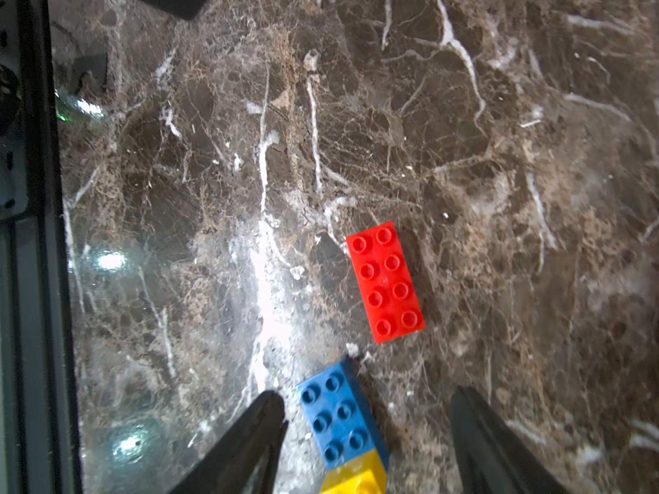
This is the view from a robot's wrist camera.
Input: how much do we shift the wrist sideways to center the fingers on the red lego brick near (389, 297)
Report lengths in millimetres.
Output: right by 12 mm
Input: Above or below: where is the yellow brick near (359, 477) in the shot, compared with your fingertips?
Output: below
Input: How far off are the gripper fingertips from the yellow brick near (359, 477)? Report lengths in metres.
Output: 0.075 m
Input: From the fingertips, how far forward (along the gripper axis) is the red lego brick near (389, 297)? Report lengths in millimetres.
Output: 73 mm
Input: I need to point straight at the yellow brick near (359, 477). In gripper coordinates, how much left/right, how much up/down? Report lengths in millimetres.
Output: left by 5 mm, then down by 74 mm
